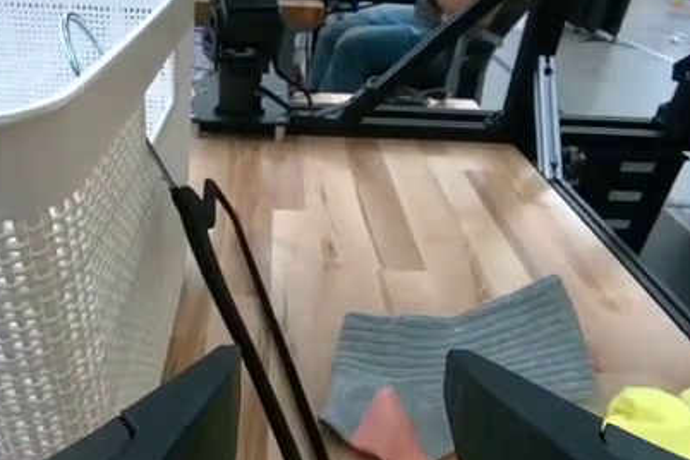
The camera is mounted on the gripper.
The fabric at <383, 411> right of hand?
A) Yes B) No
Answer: A) Yes
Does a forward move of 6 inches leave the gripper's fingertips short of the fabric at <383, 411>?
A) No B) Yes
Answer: B) Yes
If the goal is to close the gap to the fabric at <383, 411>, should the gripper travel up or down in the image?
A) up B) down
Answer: B) down
